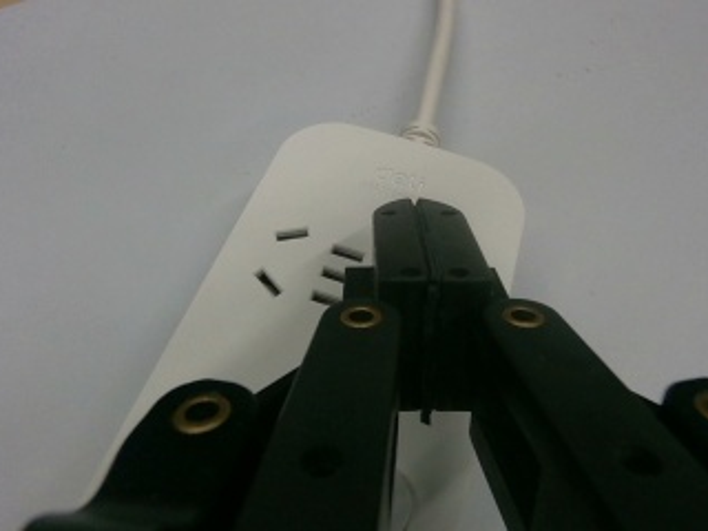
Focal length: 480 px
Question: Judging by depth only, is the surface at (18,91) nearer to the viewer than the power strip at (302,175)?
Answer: no

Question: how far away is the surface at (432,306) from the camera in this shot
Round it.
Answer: around 8cm

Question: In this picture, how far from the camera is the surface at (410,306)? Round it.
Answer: around 8cm

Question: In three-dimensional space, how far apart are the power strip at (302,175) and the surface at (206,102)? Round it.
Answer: around 8cm

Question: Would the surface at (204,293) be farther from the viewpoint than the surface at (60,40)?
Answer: no

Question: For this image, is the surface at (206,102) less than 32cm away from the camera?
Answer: yes

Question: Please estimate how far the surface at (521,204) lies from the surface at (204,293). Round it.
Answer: around 8cm

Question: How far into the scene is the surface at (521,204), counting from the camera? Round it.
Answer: around 12cm

